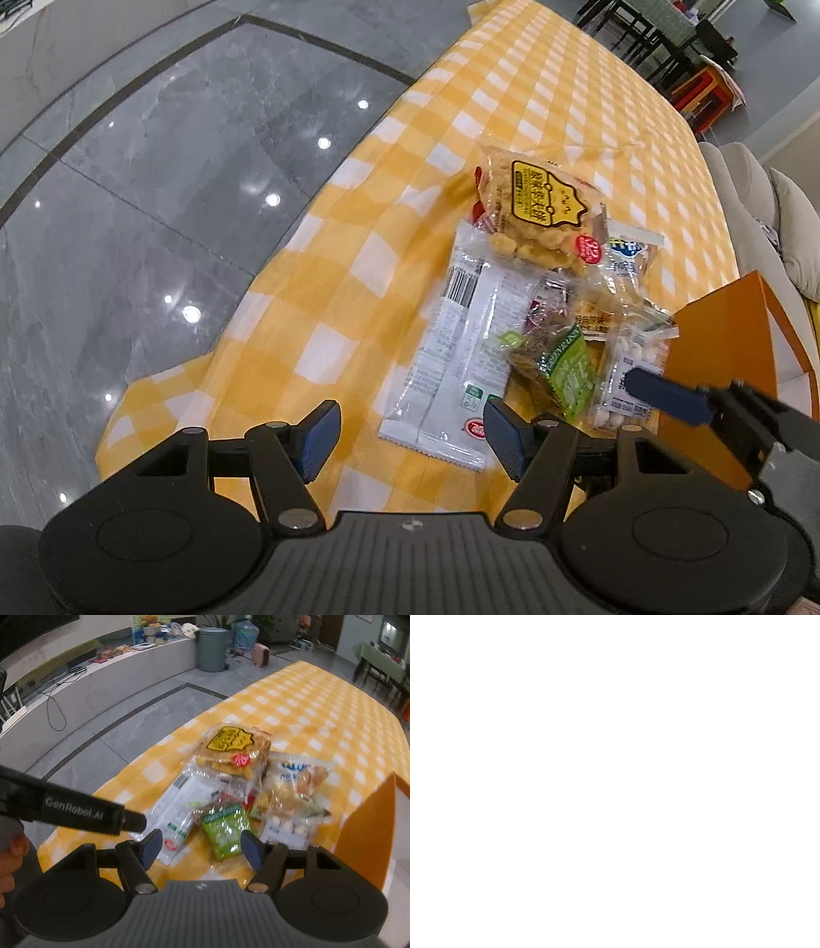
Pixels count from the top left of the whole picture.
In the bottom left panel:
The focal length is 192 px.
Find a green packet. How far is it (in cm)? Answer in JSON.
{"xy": [225, 830], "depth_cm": 19.7}
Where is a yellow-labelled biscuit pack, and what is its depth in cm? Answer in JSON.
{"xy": [230, 748], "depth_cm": 22.1}
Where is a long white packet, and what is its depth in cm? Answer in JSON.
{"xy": [176, 812], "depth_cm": 22.0}
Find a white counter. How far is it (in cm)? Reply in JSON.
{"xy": [90, 684], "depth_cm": 90.0}
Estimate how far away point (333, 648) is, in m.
3.024
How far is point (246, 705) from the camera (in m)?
0.382
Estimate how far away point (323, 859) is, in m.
0.072
